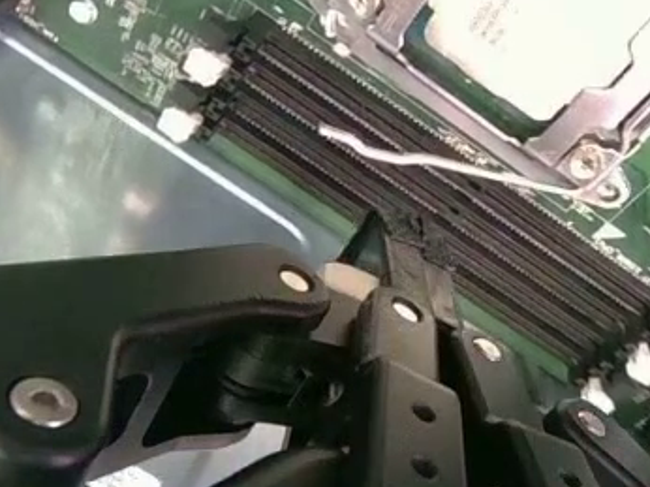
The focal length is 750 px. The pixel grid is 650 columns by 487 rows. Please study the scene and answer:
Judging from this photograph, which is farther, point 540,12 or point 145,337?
point 540,12

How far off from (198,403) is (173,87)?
11.6 centimetres

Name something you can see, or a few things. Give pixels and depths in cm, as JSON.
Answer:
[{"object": "loose lever", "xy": [448, 164], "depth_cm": 20.5}]

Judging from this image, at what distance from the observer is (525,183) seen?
201 mm

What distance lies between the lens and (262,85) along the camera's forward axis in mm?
207

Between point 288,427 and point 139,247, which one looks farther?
point 139,247

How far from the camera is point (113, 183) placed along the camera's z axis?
206mm

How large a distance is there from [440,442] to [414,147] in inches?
5.16

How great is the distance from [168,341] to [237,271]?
0.057 feet

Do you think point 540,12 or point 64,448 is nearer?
point 64,448

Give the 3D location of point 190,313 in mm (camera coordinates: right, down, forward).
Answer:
(-16, 9, 92)

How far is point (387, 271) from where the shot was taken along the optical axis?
5.26 inches

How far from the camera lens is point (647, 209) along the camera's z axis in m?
0.198

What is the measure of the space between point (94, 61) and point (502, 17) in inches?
4.69

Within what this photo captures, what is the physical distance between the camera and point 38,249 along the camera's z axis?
0.600 ft

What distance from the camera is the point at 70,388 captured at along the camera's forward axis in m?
0.072

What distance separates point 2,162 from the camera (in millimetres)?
192

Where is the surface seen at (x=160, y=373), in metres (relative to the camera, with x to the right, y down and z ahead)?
(-0.021, 0.016, 0.094)
